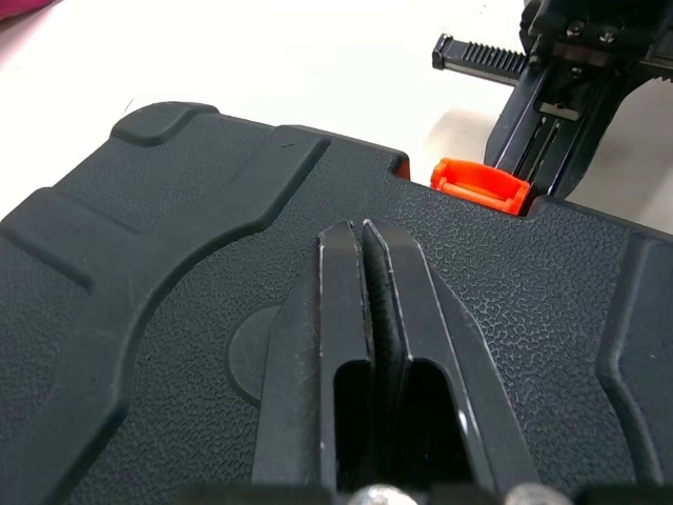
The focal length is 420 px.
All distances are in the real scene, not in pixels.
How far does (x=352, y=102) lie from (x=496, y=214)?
145mm

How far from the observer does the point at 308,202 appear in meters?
0.12

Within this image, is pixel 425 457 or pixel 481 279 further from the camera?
pixel 481 279

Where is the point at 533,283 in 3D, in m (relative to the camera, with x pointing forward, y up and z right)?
(0.100, -0.008, 0.048)

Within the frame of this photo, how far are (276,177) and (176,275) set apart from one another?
0.04 m

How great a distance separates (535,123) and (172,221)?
0.441 feet

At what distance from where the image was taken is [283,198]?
0.399ft

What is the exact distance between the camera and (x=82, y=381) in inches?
3.64

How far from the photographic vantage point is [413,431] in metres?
0.06

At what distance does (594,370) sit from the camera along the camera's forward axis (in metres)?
0.09

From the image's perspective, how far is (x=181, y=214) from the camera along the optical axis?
12.5 cm

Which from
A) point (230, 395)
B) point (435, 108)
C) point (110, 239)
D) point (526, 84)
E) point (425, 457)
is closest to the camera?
point (425, 457)

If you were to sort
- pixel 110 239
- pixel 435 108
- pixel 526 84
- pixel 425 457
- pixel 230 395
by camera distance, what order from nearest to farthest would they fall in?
1. pixel 425 457
2. pixel 230 395
3. pixel 110 239
4. pixel 526 84
5. pixel 435 108

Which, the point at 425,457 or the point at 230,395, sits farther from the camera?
the point at 230,395

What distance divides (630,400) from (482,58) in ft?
0.51

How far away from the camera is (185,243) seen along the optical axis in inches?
4.51

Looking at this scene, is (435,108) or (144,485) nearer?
(144,485)

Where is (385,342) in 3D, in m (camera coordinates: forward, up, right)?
(0.063, -0.014, 0.007)

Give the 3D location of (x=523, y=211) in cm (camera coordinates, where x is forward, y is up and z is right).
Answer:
(12.8, 1.2, 5.8)

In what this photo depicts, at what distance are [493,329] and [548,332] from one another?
0.01 metres

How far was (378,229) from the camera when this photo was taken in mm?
89

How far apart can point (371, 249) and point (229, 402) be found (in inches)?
1.68

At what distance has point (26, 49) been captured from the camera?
1.033 ft
